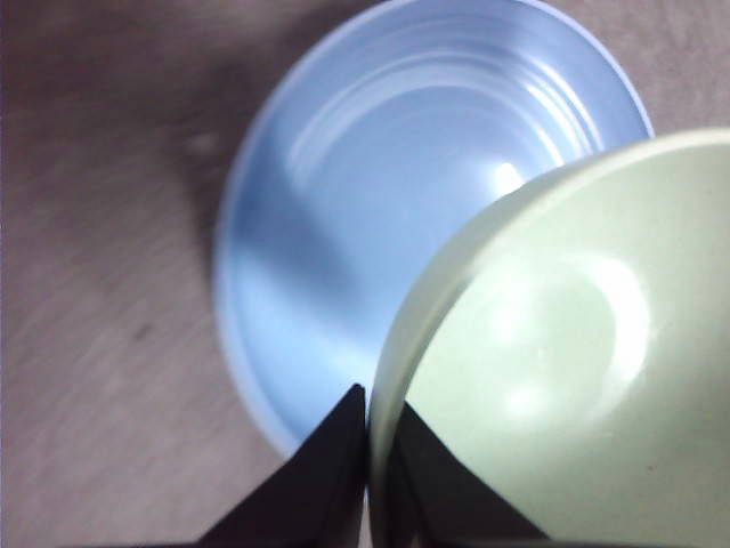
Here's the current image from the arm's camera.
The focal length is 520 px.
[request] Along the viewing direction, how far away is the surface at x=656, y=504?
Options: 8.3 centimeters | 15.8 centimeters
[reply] 15.8 centimeters
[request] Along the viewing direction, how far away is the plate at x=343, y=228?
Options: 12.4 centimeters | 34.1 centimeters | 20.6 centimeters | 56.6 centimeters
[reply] 20.6 centimeters
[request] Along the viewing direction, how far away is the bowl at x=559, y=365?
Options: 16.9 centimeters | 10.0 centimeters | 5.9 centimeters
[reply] 16.9 centimeters
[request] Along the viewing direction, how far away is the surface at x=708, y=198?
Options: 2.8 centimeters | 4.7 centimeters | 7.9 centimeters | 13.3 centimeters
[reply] 13.3 centimeters
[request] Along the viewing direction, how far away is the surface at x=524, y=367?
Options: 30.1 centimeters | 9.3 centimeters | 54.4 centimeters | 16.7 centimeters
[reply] 16.7 centimeters
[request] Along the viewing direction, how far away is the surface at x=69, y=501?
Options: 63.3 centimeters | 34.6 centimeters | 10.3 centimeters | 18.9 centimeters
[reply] 18.9 centimeters
